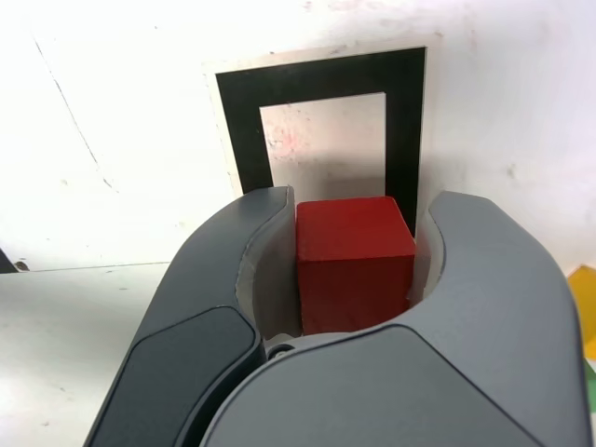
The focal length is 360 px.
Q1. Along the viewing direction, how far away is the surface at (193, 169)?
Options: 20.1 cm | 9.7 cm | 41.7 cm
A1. 20.1 cm

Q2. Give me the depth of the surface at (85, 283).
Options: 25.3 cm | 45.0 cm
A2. 25.3 cm

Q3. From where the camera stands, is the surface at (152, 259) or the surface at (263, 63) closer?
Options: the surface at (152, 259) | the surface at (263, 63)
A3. the surface at (263, 63)

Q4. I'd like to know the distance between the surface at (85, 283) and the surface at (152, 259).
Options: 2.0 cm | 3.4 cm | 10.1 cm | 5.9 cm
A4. 5.9 cm

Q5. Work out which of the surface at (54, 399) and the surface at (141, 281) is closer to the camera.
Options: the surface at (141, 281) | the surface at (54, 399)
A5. the surface at (141, 281)

